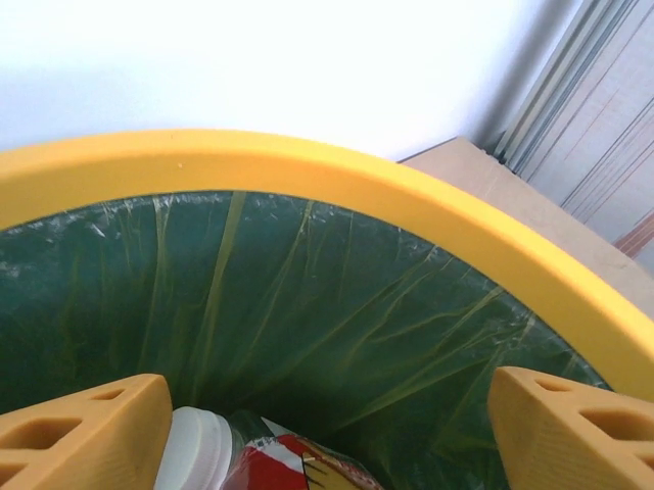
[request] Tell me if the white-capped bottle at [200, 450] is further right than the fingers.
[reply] nope
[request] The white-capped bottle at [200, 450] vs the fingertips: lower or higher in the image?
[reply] In the image, the white-capped bottle at [200, 450] appears lower than the fingertips.
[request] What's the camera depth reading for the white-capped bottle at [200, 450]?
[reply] I'd say 6.0 in.
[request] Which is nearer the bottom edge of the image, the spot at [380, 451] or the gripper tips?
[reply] The spot at [380, 451] is closer to the bottom edge than the gripper tips.
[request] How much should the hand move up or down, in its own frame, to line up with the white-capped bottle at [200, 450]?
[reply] Estimate: 2.7 in down.
